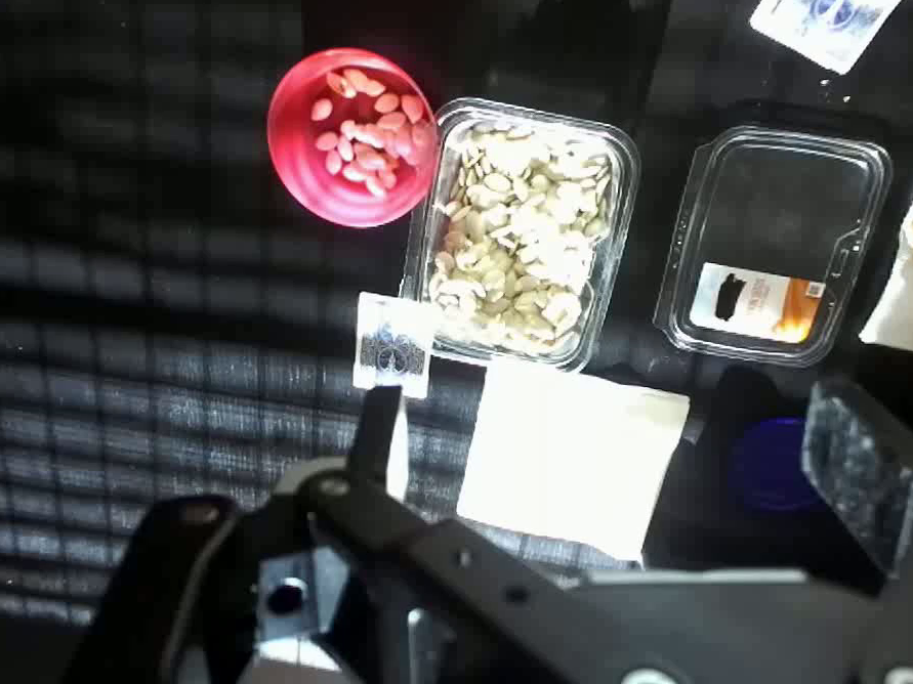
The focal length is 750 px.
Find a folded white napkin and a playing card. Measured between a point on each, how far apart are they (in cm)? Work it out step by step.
Folded white napkin: at (573, 458), depth ≈ 65.5 cm
Playing card: at (393, 345), depth ≈ 63.6 cm
Gap across the image ≈ 18.3 cm
Depth gap = 65.5 - 63.6 = 1.9 cm
Total distance = √(gap across the image² + depth gap²) = √(18.3² + 1.9²) = 18.4 cm
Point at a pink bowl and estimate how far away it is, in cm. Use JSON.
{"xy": [305, 174], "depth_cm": 56.4}
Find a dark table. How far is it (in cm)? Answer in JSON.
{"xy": [66, 253], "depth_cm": 64.3}
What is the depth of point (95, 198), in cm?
61.7
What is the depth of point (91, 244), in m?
0.636
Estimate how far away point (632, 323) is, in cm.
59.5
